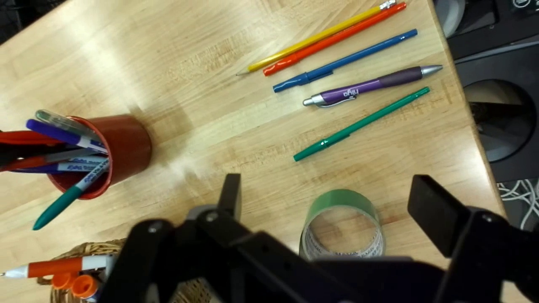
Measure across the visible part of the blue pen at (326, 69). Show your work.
Real size ≈ 15.0 cm
Opposite edges: (274, 90), (417, 33)
Size in pixels = √((417 − 274)² + (90 − 33)²) = 154 px
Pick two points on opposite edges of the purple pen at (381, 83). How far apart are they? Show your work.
Real size ≈ 13.6 cm
Opposite edges: (304, 105), (441, 67)
Size in pixels = √((441 − 304)² + (105 − 67)²) = 142 px
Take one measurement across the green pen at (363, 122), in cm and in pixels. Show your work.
Real size ≈ 15.4 cm
Opposite edges: (294, 159), (429, 89)
Size in pixels = √((429 − 294)² + (159 − 89)²) = 152 px
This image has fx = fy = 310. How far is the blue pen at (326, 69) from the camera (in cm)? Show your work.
Depth = focal length × real size / size in pixels = 310 × 15.0 / 154 = 30.2 cm
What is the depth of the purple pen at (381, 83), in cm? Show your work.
Depth = focal length × real size / size in pixels = 310 × 13.6 / 142 = 29.7 cm
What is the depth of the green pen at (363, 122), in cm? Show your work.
Depth = focal length × real size / size in pixels = 310 × 15.4 / 152 = 31.4 cm
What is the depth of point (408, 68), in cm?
30.3
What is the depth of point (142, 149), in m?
0.37
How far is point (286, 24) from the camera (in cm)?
32.8
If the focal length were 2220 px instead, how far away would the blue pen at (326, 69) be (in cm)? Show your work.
Depth = focal length × real size / size in pixels = 2220 × 15.0 / 154 = 216.2 cm
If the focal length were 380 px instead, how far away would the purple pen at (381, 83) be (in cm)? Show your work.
Depth = focal length × real size / size in pixels = 380 × 13.6 / 142 = 36.4 cm
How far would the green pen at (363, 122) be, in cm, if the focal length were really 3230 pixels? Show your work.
Depth = focal length × real size / size in pixels = 3230 × 15.4 / 152 = 327.2 cm
